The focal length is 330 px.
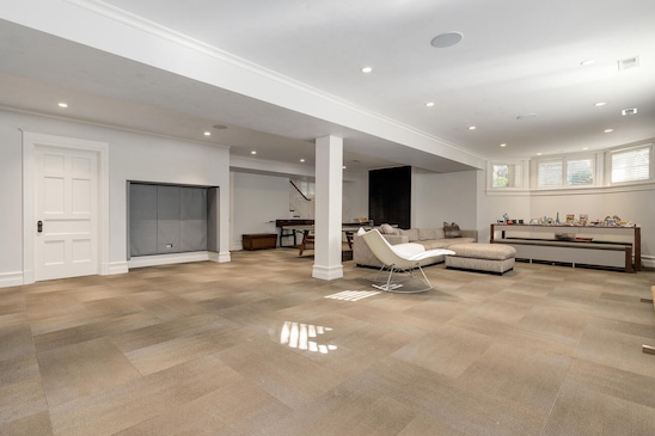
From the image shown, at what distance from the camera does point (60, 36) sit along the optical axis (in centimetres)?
236

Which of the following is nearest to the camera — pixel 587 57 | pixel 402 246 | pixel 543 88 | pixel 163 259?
pixel 587 57

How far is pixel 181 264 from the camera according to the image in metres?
7.04

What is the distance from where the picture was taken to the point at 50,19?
2.31 meters

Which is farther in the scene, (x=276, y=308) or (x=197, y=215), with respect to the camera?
(x=197, y=215)

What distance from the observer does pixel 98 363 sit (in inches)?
90.6

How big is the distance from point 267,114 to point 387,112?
224cm

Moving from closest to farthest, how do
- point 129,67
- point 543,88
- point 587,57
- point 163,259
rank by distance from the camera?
1. point 129,67
2. point 587,57
3. point 543,88
4. point 163,259

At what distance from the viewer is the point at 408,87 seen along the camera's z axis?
4.44 meters

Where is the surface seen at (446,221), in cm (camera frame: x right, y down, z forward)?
(362, 11, 1038)

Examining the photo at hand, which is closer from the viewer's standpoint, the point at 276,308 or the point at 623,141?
the point at 276,308

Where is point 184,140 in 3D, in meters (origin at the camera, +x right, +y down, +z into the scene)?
(-3.08, -1.66, 6.82)

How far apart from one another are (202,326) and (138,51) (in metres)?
2.57

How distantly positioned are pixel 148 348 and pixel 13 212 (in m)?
4.09

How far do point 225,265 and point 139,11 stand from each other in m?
5.10

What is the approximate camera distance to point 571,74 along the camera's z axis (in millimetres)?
4138

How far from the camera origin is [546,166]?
30.5 ft

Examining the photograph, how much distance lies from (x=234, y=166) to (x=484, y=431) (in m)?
8.28

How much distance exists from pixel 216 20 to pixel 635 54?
4.27m

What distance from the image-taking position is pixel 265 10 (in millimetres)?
2693

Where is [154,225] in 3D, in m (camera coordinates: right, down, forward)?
(-3.82, 0.16, 6.97)

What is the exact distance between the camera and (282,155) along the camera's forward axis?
8.84 metres
